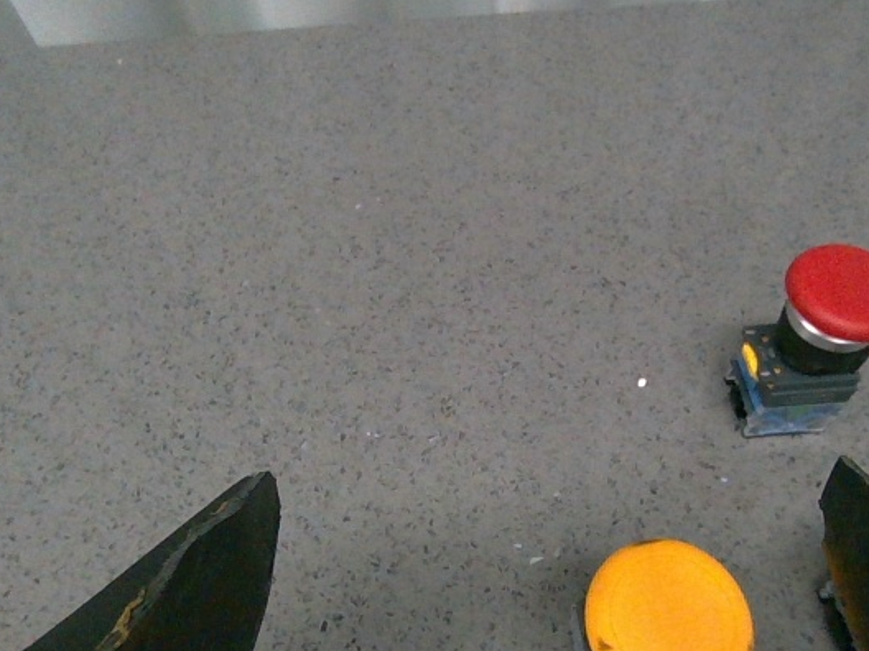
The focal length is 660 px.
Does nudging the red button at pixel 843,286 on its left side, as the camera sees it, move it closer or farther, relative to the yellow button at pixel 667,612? farther
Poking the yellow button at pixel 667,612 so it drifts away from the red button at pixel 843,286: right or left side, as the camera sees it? right
